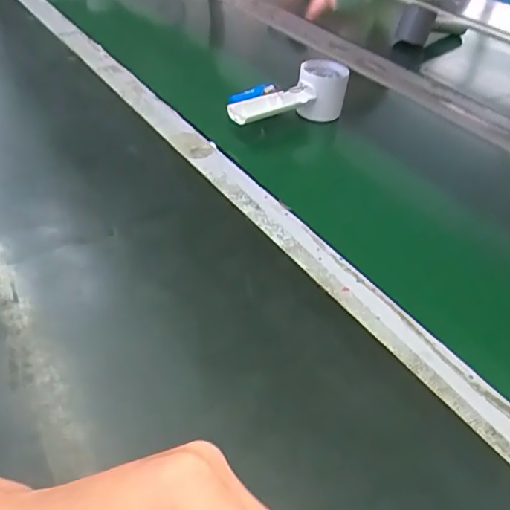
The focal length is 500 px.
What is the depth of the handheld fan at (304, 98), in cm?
59.5
